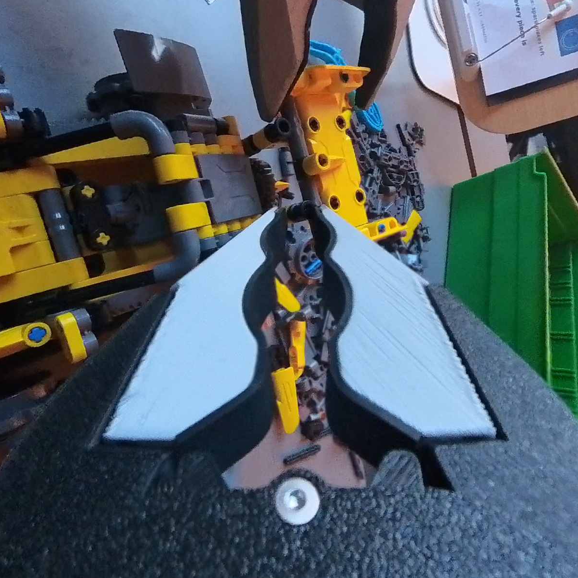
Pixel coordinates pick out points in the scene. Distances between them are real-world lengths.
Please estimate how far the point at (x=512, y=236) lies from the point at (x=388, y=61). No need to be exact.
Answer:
About 29 cm, straight-line.
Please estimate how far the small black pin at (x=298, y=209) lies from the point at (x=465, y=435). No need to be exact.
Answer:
About 10 cm, straight-line.
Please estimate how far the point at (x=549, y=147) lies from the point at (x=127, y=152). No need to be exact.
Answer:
About 226 cm, straight-line.
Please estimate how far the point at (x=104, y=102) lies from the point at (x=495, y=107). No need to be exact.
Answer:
About 36 cm, straight-line.
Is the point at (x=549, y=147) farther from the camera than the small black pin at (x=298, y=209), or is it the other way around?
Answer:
It's the point at (x=549, y=147).
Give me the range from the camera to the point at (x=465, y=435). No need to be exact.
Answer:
Looks like 7 cm.
